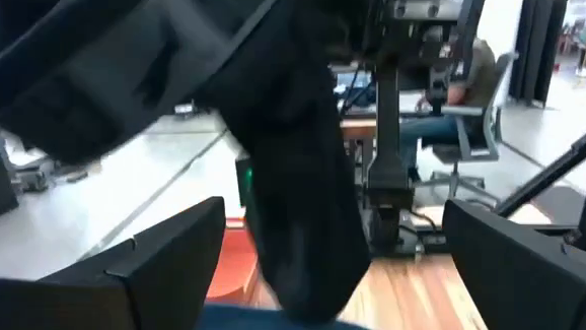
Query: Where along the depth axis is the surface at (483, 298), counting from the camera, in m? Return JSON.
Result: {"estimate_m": 0.085}
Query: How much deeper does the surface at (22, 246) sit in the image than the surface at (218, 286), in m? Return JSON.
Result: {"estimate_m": 1.828}
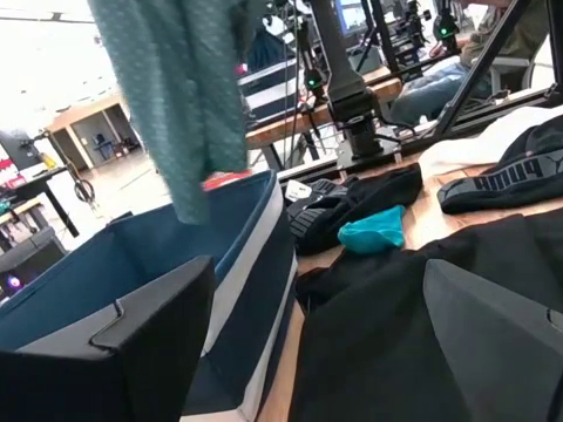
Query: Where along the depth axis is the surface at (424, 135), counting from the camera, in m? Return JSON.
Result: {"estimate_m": 0.731}
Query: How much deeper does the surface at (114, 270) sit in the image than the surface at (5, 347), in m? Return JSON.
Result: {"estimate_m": 0.155}
